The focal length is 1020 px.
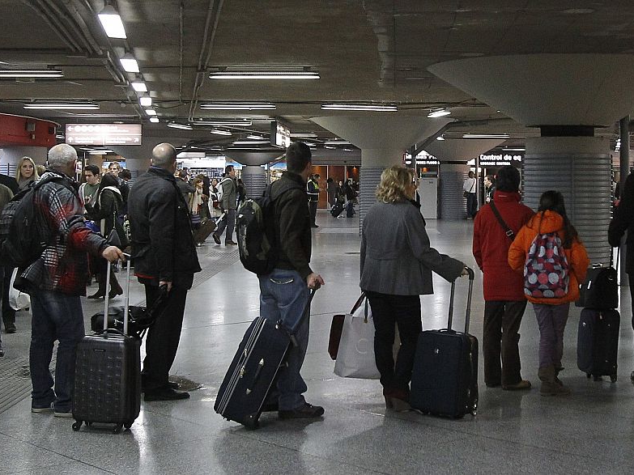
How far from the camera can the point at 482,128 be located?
30.1 m

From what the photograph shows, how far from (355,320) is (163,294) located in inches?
43.6

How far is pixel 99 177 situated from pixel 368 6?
5797mm

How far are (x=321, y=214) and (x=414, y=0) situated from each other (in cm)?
3643

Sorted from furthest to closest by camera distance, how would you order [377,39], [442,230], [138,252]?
1. [442,230]
2. [377,39]
3. [138,252]

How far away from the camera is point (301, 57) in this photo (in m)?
13.4

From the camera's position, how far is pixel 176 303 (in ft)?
19.7

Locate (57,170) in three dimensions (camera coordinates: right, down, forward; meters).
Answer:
(-1.44, -0.37, 5.70)

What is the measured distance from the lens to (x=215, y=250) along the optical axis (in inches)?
829

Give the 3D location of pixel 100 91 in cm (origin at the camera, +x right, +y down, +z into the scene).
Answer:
(-395, -267, 1883)

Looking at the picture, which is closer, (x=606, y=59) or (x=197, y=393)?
(x=197, y=393)

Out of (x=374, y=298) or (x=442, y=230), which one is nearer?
(x=374, y=298)

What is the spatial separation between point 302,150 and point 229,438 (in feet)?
5.29

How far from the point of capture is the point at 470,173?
44.4m

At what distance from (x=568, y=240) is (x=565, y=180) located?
7.89 meters

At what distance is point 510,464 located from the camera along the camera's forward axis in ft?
15.1

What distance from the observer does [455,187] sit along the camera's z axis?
4160 cm

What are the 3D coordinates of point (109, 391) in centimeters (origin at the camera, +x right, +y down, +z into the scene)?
(-104, 77, 518)

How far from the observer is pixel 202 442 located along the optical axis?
16.5 ft

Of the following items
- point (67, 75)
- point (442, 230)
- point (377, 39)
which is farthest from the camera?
point (442, 230)

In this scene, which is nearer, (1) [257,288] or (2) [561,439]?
(2) [561,439]

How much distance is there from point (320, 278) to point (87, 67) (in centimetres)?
1034

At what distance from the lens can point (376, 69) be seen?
1488 cm
